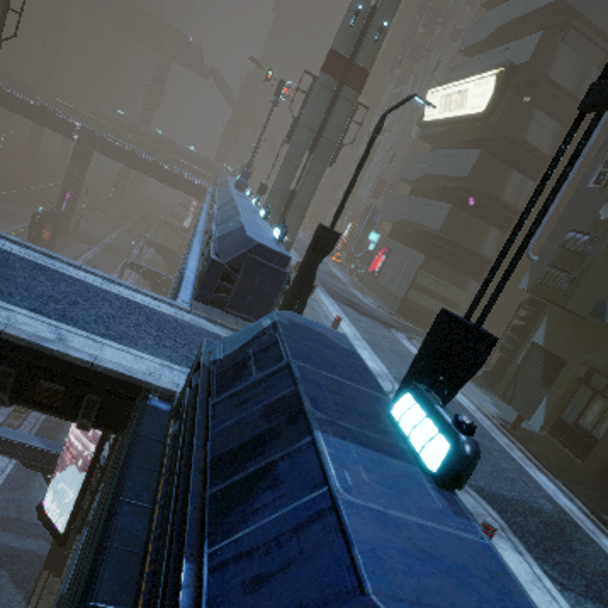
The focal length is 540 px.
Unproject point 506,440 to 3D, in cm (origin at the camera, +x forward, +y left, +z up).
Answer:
(1488, -584, -396)

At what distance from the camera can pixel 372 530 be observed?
2.91 m

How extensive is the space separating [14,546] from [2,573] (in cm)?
141

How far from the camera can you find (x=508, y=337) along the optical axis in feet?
71.1

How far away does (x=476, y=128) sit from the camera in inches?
1269

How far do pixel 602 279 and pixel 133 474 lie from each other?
16.0m

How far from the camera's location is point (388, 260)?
35262 mm

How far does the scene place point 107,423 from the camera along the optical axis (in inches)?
381

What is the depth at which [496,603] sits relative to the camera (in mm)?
2720

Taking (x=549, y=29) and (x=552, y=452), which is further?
(x=549, y=29)

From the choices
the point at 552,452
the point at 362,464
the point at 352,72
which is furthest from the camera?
the point at 352,72

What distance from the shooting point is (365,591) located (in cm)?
238

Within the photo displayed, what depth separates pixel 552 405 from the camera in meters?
17.7

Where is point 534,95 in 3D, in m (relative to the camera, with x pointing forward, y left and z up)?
(29.47, -12.02, 10.52)

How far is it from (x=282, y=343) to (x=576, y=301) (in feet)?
46.9

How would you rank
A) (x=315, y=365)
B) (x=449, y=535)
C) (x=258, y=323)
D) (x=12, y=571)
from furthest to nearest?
(x=12, y=571), (x=258, y=323), (x=315, y=365), (x=449, y=535)

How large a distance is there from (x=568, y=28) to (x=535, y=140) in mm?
5275

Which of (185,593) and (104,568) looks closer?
(185,593)

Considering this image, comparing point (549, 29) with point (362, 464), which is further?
point (549, 29)

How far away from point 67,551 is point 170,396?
13.9 m

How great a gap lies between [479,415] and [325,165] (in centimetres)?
1717

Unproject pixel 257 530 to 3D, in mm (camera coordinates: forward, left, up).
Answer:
(3198, 285, -1406)

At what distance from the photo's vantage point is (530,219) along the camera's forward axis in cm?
3061
